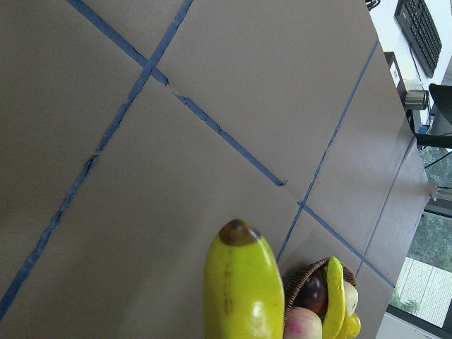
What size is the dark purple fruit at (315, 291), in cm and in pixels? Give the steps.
Physical size ≈ 6.1 cm
Edges: (309, 309), (321, 278)
Size in the image = √((321 - 309)² + (309 - 278)²) = 33 px
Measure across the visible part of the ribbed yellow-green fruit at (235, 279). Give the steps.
Physical size ≈ 3.2 cm
Edges: (204, 279), (280, 279)
Size in the image = 280 - 204 = 76 px
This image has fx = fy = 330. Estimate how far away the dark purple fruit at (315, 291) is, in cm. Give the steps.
Depth = focal length × physical size / size in the image = 330 × 6.1 / 33 = 61.0 cm
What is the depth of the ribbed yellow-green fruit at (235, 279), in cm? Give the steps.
Depth = focal length × physical size / size in the image = 330 × 3.2 / 76 = 13.9 cm
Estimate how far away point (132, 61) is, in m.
0.334
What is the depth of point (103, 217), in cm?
34.6
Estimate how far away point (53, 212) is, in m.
0.309
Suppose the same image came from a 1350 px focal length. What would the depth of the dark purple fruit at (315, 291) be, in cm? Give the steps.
Depth = focal length × physical size / size in the image = 1350 × 6.1 / 33 = 249.5 cm
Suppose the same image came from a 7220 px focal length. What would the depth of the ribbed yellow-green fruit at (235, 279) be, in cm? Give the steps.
Depth = focal length × physical size / size in the image = 7220 × 3.2 / 76 = 304.0 cm
